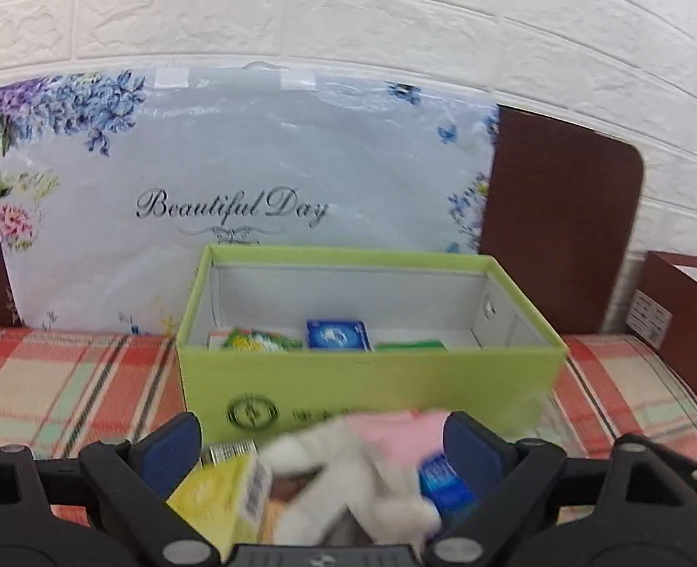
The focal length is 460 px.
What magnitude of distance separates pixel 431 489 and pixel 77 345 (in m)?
0.35

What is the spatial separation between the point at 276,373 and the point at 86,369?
8.06 inches

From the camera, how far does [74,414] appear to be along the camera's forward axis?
30.9 cm

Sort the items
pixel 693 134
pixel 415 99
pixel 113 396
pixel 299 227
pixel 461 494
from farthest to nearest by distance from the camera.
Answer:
pixel 693 134, pixel 299 227, pixel 415 99, pixel 113 396, pixel 461 494

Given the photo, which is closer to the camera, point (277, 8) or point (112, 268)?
point (277, 8)

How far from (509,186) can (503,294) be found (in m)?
0.11

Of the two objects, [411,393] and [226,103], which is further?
[226,103]

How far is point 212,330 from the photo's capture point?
0.40m

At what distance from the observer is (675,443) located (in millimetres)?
346

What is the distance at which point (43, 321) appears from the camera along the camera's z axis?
412 mm

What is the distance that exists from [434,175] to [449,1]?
0.17 m

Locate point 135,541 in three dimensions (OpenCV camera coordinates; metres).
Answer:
(-0.033, 0.041, 0.059)

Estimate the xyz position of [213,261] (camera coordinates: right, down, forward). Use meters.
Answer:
(-0.124, -0.021, 0.410)

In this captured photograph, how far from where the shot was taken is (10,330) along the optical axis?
1.294 feet

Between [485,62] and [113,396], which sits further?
[485,62]

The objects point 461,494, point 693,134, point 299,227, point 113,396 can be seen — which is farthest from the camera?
point 693,134

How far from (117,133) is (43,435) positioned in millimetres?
257

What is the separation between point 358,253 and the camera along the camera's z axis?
42.7 cm

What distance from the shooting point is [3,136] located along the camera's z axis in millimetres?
322

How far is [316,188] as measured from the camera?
0.40 metres

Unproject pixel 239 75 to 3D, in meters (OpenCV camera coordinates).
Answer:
(-0.090, -0.176, 0.353)

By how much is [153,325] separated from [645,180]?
0.59 metres

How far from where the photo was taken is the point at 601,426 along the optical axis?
368 mm
